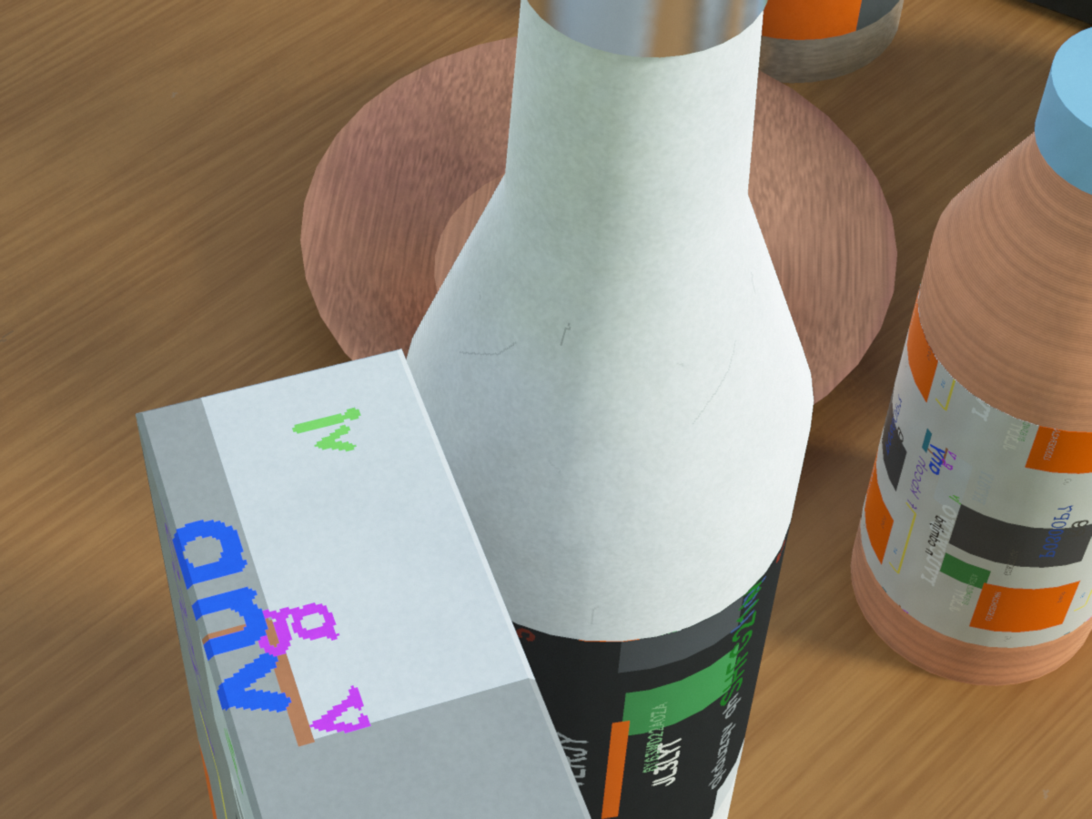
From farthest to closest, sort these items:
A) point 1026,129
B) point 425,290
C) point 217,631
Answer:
1. point 1026,129
2. point 425,290
3. point 217,631

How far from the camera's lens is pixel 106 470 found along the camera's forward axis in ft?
1.519

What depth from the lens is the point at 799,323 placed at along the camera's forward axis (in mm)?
483

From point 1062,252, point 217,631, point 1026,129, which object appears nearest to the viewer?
point 217,631

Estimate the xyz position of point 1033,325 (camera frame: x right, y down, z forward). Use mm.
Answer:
(84, -14, 356)

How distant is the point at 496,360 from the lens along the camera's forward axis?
0.278 meters

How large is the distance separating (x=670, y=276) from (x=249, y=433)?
57mm

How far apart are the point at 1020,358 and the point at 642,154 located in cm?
13.4

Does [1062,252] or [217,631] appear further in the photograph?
[1062,252]

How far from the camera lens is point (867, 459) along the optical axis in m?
0.472

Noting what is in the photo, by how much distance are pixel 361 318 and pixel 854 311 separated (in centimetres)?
11.3

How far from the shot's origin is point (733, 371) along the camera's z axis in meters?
0.277

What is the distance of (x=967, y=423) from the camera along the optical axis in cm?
37.9

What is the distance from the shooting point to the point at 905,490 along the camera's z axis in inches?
16.02

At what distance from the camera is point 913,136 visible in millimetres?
539

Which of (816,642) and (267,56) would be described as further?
(267,56)

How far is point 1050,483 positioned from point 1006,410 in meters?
0.020

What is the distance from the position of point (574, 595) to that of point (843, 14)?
11.07 inches

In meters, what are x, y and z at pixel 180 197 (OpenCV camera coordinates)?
(-0.091, -0.053, 0.517)

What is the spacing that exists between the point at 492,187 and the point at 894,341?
10.6 cm

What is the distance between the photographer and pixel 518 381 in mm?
276

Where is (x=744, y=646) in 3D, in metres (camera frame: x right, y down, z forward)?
(0.031, 0.037, 0.325)
